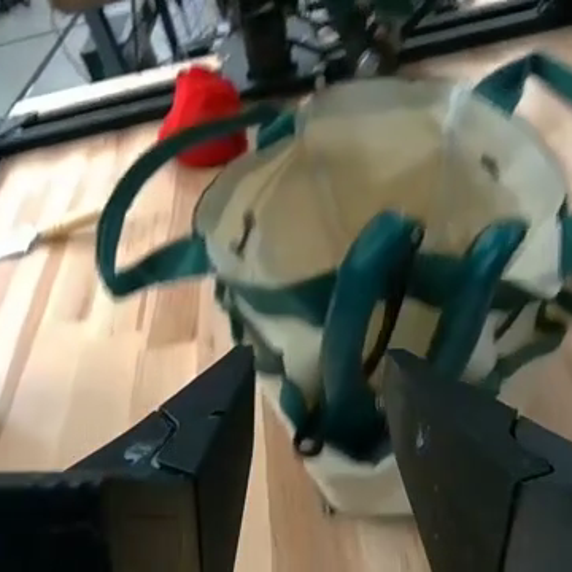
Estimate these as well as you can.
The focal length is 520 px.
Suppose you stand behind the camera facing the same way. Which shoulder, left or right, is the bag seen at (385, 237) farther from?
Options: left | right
left
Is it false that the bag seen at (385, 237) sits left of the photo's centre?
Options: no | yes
yes
